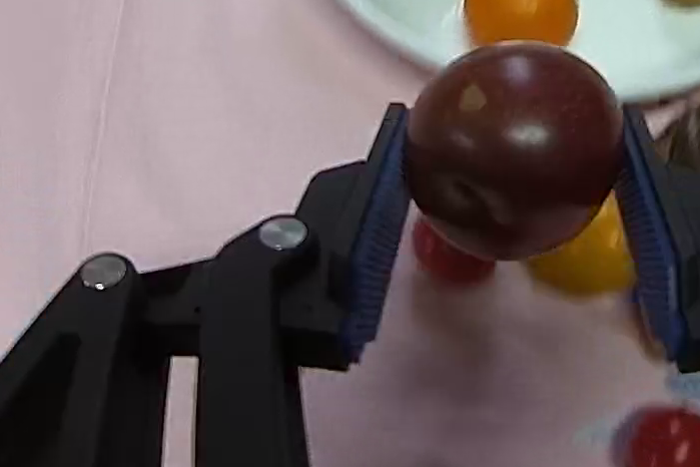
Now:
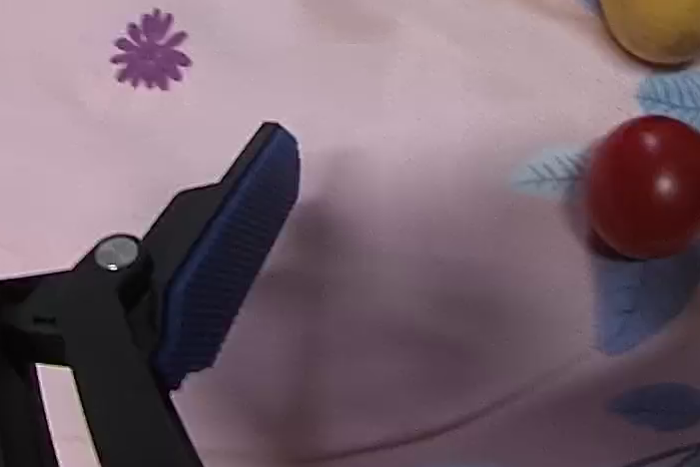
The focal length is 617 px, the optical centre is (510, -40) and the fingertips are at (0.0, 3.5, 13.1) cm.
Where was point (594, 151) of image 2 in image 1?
[632, 419]
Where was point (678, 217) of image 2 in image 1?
out of view
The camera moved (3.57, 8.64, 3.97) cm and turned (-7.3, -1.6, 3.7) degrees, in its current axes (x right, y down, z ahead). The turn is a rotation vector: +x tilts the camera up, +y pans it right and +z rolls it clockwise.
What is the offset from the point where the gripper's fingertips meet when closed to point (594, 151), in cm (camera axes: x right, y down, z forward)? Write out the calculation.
Match in image 1: (632, 419)
Lens distortion: too large to triangulate
Estimated depth ≈ 12.8 cm
Right of the camera = (x - centre x) · depth / focal length = (594 - 510) · 12.8 / 617 = 1.7 cm
Down from the camera = (y - centre y) · depth / focal length = (151 - (-40)) · 12.8 / 617 = 4.0 cm
Offset = (right, down, depth) - fingertips = (1.7, 4.0, 12.8) - (0.0, 3.5, 13.1) = (1.7, 0.5, -0.3) cm
Would the fingertips close on that exact spot? yes
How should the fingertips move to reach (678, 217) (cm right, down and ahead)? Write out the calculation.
Match in image 1: out of view, so can't triangulate
Estimated depth ≈ 11.6 cm
Right of the camera ≈ 3.5 cm
Down from the camera ≈ 5.3 cm
Offset = (right, down, depth) - fingertips = (3.5, 5.3, 11.6) - (0.0, 3.5, 13.1) = (3.5, 1.8, -1.5) cm
Would the fingertips close on that exact spot? maybe
